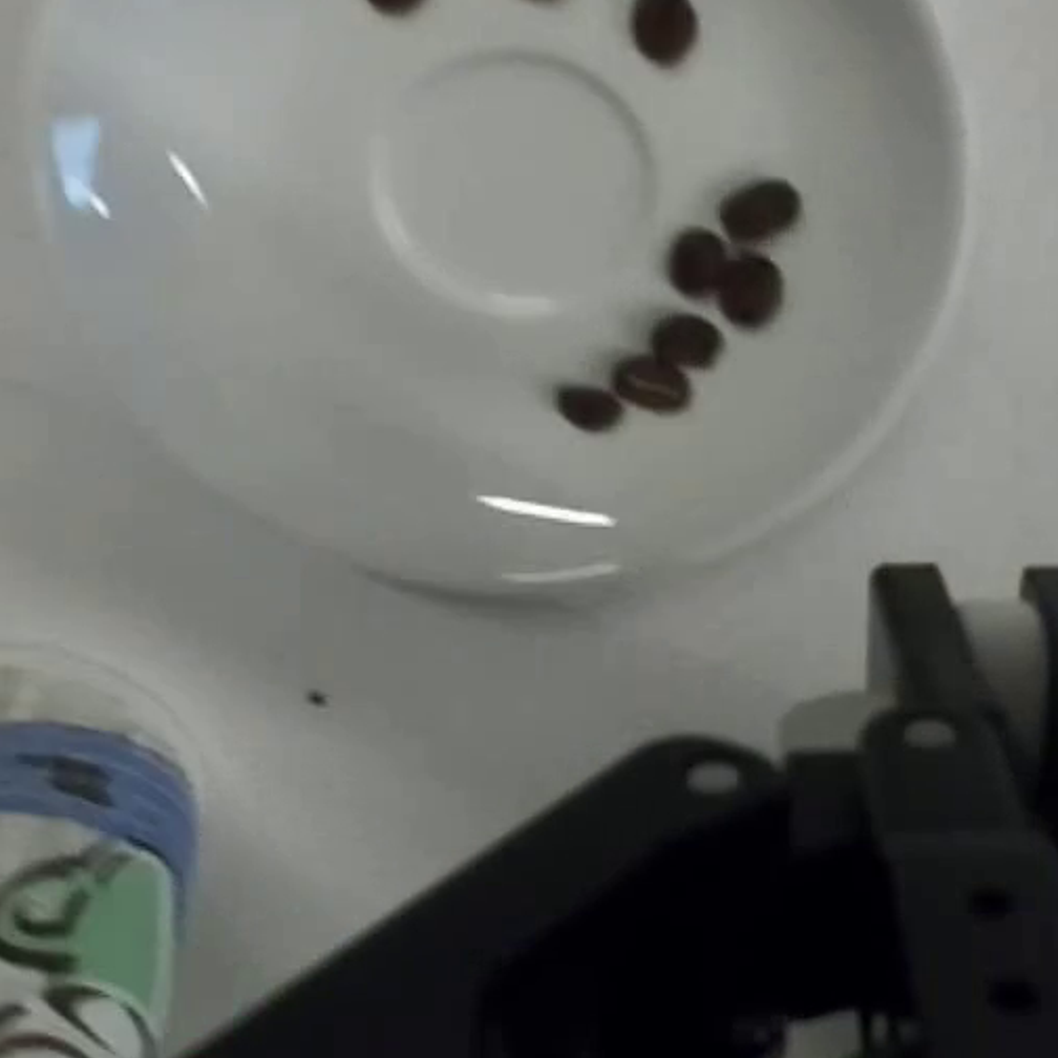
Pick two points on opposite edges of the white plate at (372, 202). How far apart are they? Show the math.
True span ≈ 12.2 cm
Edge pixels: (44, 204), (956, 102)
Span in pixels = √((956 - 44)² + (204 - 102)²) = 918 px
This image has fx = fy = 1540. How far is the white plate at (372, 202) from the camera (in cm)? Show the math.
Distance from the camera = focal length · true span / span in pixels = 1540 · 12.2 / 918 = 20.5 cm
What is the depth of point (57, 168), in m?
0.203
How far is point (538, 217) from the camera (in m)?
0.215
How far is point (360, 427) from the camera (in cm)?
23.0
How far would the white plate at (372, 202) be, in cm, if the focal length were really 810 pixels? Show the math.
Distance from the camera = focal length · true span / span in pixels = 810 · 12.2 / 918 = 10.8 cm
